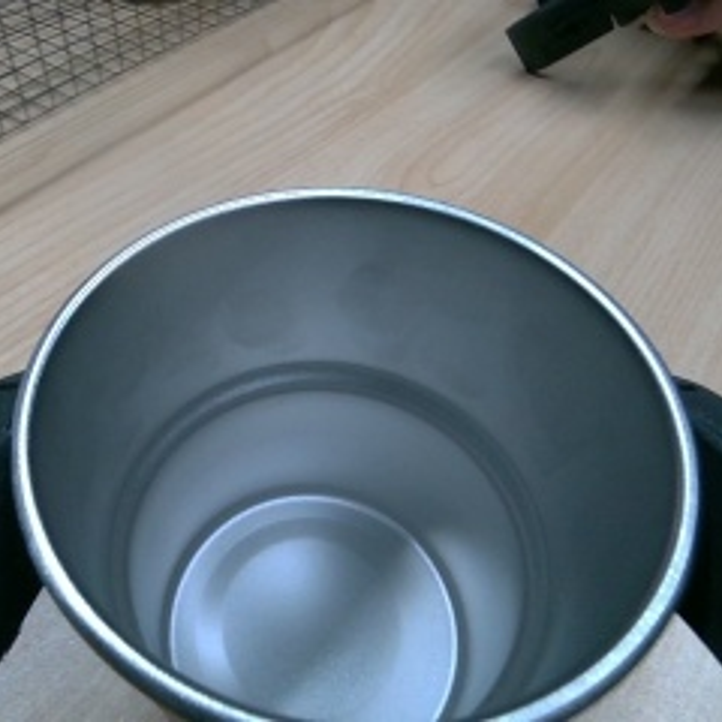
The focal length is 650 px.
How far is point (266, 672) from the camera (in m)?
0.111
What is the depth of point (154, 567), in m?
0.110
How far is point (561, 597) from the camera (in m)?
0.085
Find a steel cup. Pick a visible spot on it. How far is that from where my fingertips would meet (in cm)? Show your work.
Where the fingertips would meet: pixel (330, 398), depth ≈ 11.2 cm
Steel cup: pixel (353, 464), depth ≈ 12.6 cm
Forward = object depth - fingertip depth = 12.6 - 11.2 = 1.4 cm
Right of the fingertips ≈ 0.6 cm
Down from the fingertips ≈ 1.4 cm
Straight-line distance = √(forward² + right² + down²) = √(1.4² + 0.6² + 1.4²) = 2.1 cm
